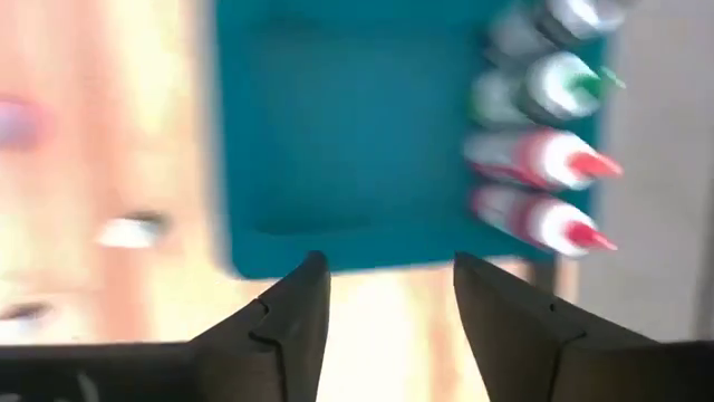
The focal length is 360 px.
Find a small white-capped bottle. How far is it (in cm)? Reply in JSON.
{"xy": [529, 216], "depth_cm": 23.5}
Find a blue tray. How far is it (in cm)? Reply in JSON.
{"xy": [348, 73], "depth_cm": 27.3}
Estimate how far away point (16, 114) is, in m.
0.241
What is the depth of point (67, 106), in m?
0.245
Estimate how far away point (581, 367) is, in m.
0.054
